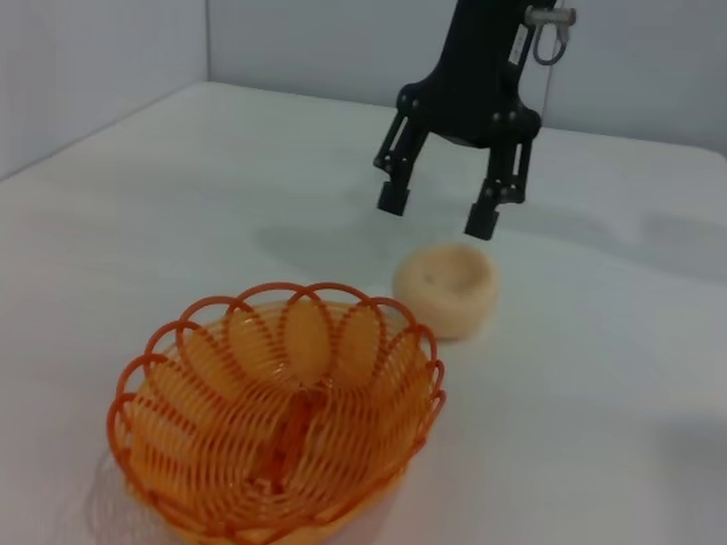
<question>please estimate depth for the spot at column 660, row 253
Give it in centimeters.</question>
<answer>roughly 59.4 centimeters</answer>
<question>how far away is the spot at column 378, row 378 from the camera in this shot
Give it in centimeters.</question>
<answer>roughly 38.7 centimeters</answer>
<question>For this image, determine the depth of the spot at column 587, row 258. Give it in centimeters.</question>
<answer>roughly 57.8 centimeters</answer>
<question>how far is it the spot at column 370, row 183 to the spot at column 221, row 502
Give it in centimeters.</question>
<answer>roughly 39.6 centimeters</answer>
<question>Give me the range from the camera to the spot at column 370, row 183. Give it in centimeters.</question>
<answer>roughly 67.0 centimeters</answer>
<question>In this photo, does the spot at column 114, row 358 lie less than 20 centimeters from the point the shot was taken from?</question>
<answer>no</answer>
